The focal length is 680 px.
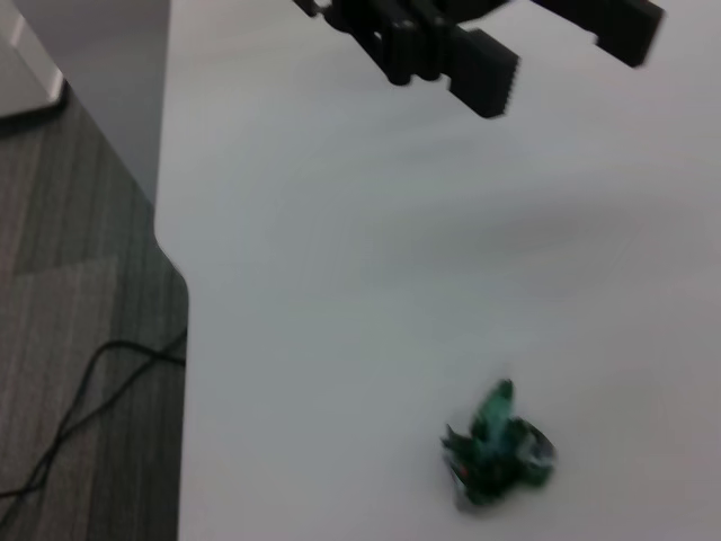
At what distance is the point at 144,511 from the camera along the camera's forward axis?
1.08 metres

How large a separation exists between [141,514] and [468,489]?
923 millimetres

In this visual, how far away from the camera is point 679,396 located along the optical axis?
0.988ft

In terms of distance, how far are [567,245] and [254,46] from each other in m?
0.29

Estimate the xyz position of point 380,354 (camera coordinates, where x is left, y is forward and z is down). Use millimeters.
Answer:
(-6, 341, 41)

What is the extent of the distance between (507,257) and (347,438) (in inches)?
5.01

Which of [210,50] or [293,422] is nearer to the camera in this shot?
[293,422]

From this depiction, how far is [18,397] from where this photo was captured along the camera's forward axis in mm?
1245

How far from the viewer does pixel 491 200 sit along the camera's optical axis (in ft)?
1.27

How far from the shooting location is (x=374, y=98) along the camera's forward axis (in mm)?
457

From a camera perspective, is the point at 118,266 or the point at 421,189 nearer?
the point at 421,189

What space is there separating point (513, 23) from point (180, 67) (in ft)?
0.81

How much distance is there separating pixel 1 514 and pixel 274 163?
38.47 inches

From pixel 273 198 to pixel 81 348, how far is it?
1.00 meters

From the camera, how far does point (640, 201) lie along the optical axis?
1.205ft

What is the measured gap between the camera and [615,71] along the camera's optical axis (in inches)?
16.87

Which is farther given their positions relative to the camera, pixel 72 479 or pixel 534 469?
pixel 72 479

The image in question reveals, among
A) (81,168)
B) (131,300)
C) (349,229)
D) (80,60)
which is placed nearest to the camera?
(349,229)

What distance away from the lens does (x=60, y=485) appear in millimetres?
1129

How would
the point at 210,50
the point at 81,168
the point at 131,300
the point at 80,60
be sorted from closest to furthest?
the point at 210,50
the point at 80,60
the point at 131,300
the point at 81,168

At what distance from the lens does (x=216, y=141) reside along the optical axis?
0.46 m

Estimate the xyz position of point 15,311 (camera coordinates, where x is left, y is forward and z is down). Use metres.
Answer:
(0.698, 1.363, 0.078)

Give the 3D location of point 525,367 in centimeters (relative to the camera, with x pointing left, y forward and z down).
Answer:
(-7.4, 32.2, 4.5)
